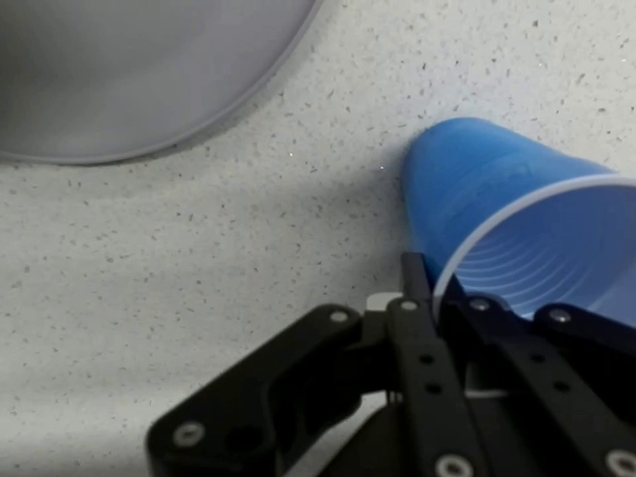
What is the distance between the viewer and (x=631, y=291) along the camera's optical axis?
6.71 inches

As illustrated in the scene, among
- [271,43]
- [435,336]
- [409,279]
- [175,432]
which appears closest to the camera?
[175,432]

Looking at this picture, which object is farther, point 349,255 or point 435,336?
point 349,255

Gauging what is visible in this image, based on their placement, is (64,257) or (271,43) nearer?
(271,43)

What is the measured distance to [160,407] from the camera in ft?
1.045

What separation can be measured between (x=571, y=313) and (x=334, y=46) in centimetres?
15.6

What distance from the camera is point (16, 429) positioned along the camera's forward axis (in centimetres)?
32.5

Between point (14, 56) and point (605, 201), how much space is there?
0.252m

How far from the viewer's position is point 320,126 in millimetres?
236

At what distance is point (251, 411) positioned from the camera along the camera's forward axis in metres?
0.089

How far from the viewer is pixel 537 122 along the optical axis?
23.6 centimetres

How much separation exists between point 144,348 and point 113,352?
19 mm

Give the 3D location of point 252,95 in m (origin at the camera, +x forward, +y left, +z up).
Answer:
(0.212, 0.029, 0.062)

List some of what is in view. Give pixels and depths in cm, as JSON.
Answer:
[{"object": "blue cup", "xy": [566, 232], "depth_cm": 19.8}]

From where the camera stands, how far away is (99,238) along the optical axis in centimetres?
26.2

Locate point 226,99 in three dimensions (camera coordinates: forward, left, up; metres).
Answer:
(0.219, 0.041, 0.063)

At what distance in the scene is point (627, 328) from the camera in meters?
0.112

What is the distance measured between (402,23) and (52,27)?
0.152 metres
